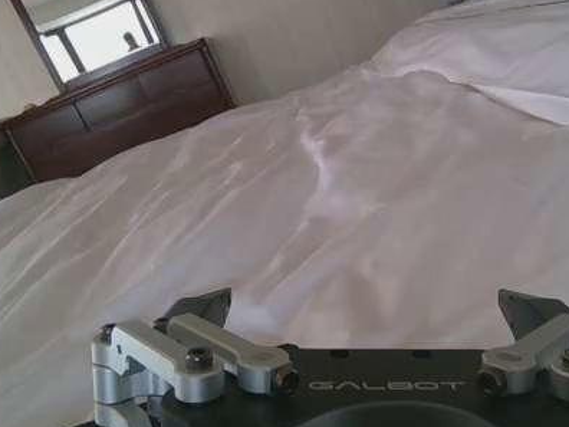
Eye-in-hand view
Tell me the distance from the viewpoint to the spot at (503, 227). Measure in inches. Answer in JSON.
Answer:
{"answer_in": 14.5}
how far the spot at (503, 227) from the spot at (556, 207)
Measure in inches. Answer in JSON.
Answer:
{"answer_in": 1.5}
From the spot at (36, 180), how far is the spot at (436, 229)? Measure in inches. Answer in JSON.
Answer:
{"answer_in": 119.8}
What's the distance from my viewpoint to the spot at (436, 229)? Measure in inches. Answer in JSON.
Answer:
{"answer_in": 16.0}
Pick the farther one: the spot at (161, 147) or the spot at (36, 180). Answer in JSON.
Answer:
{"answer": "spot at (36, 180)"}
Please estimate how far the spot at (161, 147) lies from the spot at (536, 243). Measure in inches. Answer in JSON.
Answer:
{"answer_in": 47.2}
